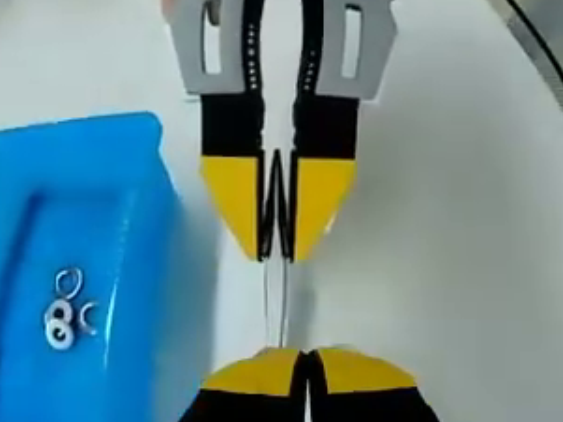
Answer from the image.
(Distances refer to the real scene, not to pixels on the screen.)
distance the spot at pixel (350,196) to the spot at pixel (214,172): 91 mm
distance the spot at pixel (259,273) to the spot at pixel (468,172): 131 mm
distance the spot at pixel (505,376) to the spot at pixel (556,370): 29 mm
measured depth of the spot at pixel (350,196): 207 mm
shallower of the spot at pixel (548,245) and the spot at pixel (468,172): The spot at pixel (548,245)
